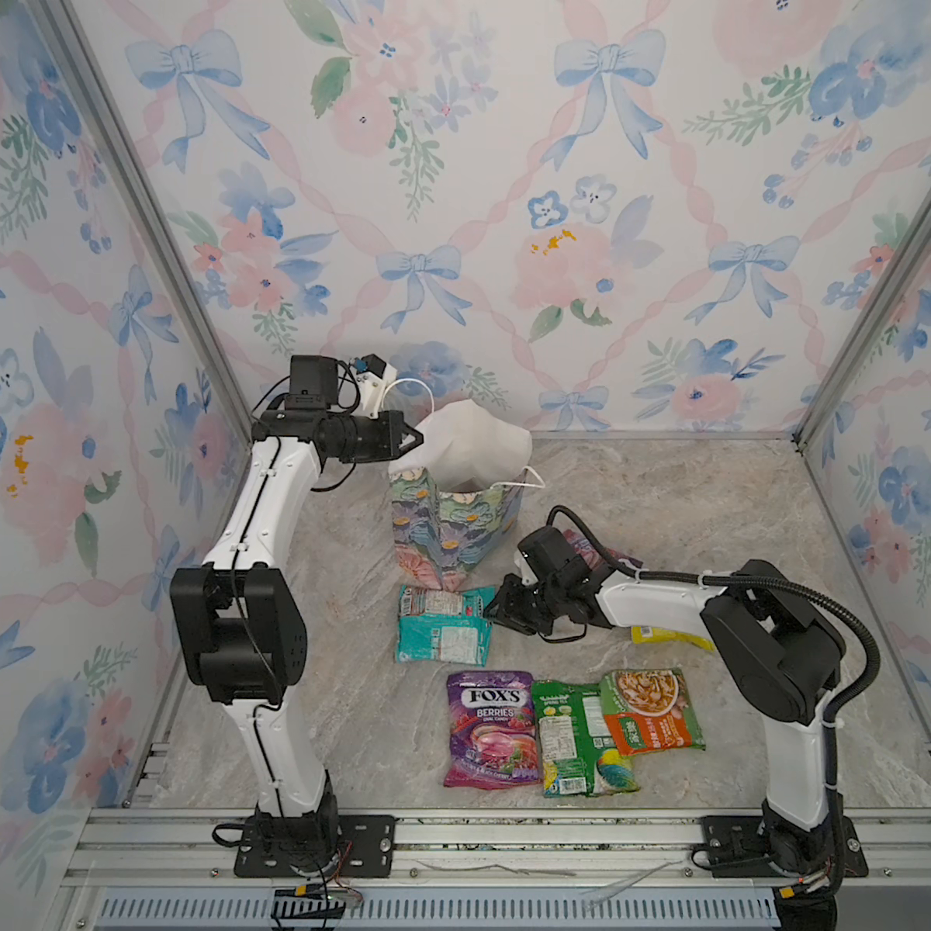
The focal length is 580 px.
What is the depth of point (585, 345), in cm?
110.4
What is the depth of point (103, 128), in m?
0.780
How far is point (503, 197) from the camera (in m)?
0.903
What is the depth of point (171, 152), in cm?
83.7
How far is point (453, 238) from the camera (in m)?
0.949
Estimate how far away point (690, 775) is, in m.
0.817
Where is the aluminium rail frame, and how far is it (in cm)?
(451, 872), 74.1 cm
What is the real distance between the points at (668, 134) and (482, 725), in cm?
88.7
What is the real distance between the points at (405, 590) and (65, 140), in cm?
76.3
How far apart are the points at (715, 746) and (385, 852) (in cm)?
48.0
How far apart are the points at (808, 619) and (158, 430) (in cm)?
96.0
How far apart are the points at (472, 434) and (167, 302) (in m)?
0.564
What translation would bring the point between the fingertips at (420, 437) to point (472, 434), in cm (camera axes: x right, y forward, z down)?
7.7, 3.2, -0.8
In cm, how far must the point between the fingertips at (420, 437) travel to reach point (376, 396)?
10.9
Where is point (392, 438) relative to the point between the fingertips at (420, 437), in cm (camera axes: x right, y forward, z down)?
-2.5, -10.8, 1.2
